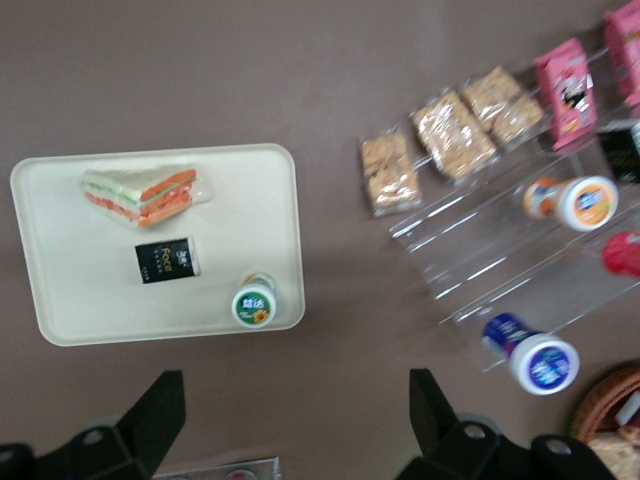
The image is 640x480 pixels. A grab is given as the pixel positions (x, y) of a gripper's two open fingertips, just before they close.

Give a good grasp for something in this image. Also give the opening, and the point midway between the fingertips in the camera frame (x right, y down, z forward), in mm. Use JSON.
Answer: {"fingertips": [[357, 177], [418, 165]], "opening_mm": 85, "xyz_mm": [86, -94, 524]}

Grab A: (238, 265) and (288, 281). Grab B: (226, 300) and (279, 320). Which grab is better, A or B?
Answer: B

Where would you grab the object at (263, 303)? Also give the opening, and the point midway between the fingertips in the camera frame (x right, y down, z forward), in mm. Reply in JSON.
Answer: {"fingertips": [[229, 291], [283, 309]], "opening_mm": 75, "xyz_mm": [-89, 79, 507]}

